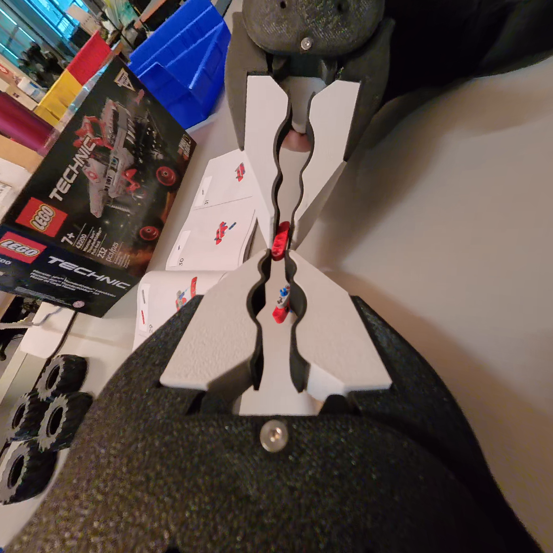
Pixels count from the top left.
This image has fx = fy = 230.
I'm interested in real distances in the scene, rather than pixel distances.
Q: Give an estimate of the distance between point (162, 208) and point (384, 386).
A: I get 37.7cm.
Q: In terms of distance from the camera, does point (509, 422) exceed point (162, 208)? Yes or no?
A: no
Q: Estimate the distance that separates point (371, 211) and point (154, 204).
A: The distance is about 30.3cm.
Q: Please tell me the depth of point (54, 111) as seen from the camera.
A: It's about 135.5cm away.
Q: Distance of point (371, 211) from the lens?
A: 19.1cm or so.
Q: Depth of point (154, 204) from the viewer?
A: It's 34.1cm away.
